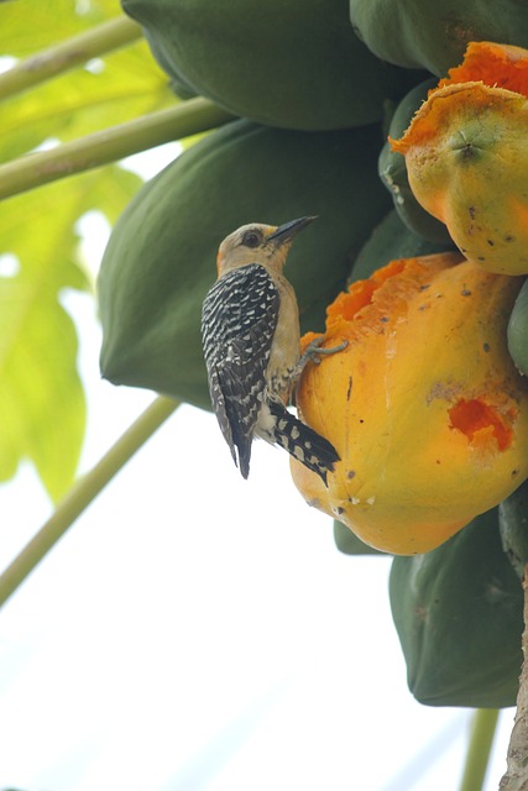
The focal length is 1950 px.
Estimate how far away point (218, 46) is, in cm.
99.8
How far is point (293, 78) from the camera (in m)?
0.997
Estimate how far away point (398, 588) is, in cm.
101.6
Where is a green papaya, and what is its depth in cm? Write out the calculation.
Pixel: (204, 216)
Edges: (100, 355), (377, 125)
Apparent size = sqrt((377 - 100)^2 + (355 - 125)^2) = 360 px
Actual size ≈ 19.3 cm
Depth = focal length * actual size / apparent size = 1950 * 19.3 / 360 = 104.5 cm
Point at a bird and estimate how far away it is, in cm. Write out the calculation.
Pixel: (259, 347)
Edges: (246, 224), (246, 476)
Apparent size = 476 - 224 = 252 px
Actual size ≈ 14.3 cm
Depth = focal length * actual size / apparent size = 1950 * 14.3 / 252 = 110.7 cm
